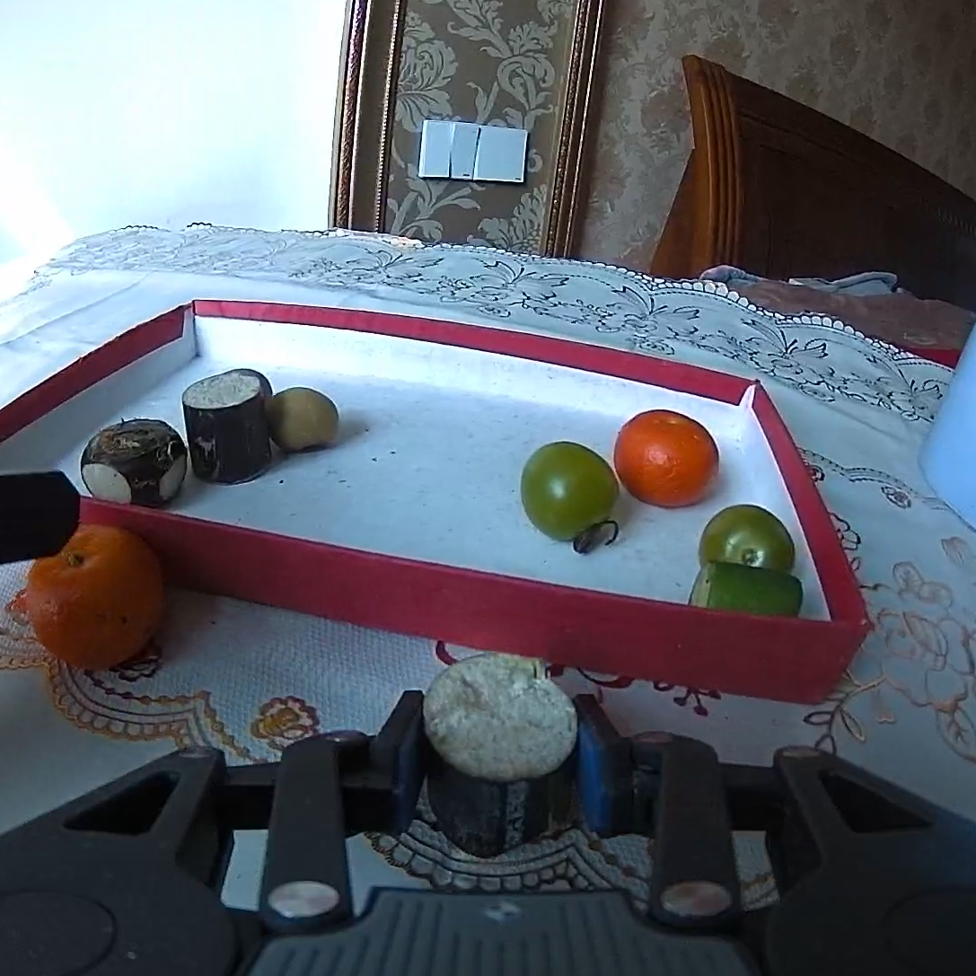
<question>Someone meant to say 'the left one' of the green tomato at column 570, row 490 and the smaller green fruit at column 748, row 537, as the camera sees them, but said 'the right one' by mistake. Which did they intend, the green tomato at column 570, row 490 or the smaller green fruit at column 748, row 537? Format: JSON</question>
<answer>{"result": "the green tomato"}</answer>
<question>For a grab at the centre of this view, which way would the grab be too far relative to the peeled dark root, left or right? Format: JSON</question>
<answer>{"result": "right"}</answer>
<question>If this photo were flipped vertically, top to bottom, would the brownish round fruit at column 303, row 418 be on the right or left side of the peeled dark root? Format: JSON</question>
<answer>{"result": "right"}</answer>
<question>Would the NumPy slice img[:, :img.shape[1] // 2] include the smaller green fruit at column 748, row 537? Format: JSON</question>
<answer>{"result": "no"}</answer>
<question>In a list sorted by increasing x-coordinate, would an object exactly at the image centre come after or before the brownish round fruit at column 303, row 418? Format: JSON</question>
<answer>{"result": "after"}</answer>
